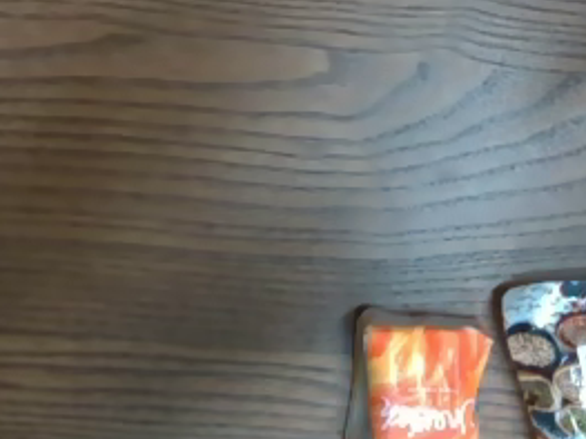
### What distance separates the surface at (114, 52) from the camera? Roughly is fine. Reply in plain English.
Along the camera's viewing axis, the surface at (114, 52) is 12 inches out.

### Taking 20 inches as the threshold, is the surface at (435, 166) beyond it from the camera? (yes/no)
No

### Looking at this photo, what's the depth of the surface at (433, 293)? Roughly is fine. Reply in plain English.
In camera coordinates, the surface at (433, 293) has a depth of 12 inches.

### Taking depth into account, what's the distance between the surface at (18, 128) and the surface at (433, 293)? Roughly is fine. Reply in plain English.
The distance separating the surface at (18, 128) and the surface at (433, 293) is roughly 7 inches.

### How far is it from the surface at (526, 90) over to the surface at (168, 355)? Roughly is fine. Reply in plain English.
distance from the surface at (526, 90) to the surface at (168, 355) is roughly 7 inches

### The surface at (163, 219) is how far from the camera? Roughly is fine. Reply in plain English.
From the lens, the surface at (163, 219) is about 12 inches away.

### What is the depth value of the surface at (526, 90)? Roughly is fine. Reply in plain English.
Measured from the camera, the surface at (526, 90) is 12 inches away.

